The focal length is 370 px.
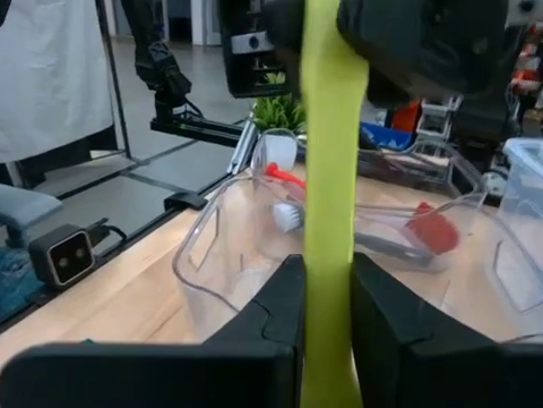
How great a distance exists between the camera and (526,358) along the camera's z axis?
3.3 centimetres

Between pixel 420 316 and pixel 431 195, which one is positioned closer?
pixel 420 316

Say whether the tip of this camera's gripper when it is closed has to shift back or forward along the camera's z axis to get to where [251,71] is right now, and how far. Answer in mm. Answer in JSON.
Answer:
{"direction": "forward", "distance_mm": 103}

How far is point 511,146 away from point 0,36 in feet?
7.719

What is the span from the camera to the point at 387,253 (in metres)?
0.428

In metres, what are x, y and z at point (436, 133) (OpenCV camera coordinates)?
(0.914, -0.392, 1.978)

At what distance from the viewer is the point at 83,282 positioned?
37.1 cm

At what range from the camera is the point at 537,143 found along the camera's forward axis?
0.370 metres

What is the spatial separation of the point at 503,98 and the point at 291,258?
0.553m

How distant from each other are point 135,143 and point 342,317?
3.180m

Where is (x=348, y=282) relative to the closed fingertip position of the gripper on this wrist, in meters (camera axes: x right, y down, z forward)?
(0.005, 0.001, -0.018)

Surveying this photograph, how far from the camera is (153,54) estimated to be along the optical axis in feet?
2.316

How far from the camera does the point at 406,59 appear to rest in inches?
4.56

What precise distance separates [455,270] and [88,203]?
7.229 ft

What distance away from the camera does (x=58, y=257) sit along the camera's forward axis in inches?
13.70

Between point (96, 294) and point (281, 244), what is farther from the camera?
point (281, 244)

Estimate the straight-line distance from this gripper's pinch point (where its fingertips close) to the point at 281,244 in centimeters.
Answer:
33.4

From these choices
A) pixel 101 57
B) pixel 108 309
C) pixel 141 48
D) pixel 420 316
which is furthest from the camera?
pixel 101 57

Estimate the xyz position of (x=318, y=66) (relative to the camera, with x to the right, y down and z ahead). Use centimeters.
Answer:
(1.3, -3.7, 9.7)

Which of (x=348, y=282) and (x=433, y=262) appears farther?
(x=433, y=262)

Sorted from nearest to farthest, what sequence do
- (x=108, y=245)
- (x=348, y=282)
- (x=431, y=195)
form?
(x=348, y=282) → (x=108, y=245) → (x=431, y=195)

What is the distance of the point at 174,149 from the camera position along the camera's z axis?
2997mm

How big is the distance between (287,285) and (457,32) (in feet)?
0.384

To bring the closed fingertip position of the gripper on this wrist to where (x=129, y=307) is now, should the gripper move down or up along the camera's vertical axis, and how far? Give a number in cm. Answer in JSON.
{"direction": "down", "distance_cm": 7.8}

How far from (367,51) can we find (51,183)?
2.685 metres

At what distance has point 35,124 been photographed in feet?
6.971

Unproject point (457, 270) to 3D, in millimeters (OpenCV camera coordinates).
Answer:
(214, 76, 409)
